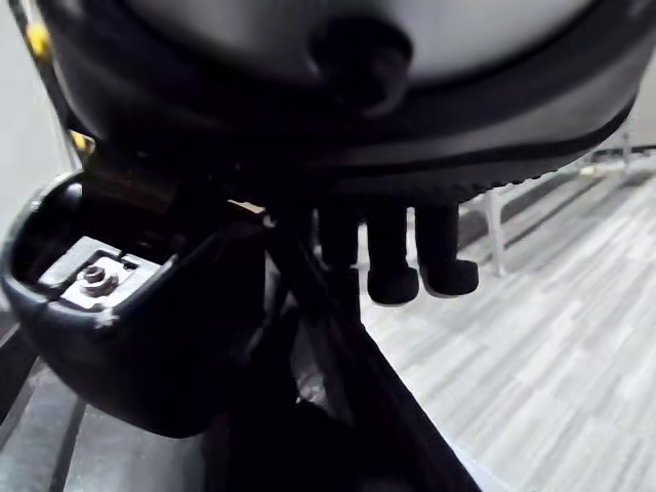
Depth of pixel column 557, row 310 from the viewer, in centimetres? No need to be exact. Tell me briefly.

From the lens, pixel column 557, row 310 is about 102cm away.

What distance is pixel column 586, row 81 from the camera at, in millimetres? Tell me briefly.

The distance from the camera to pixel column 586, row 81 is 55mm.

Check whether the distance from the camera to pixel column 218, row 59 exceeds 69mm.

No

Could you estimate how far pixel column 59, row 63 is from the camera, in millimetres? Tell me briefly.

Pixel column 59, row 63 is at a depth of 52mm.

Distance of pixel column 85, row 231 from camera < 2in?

No

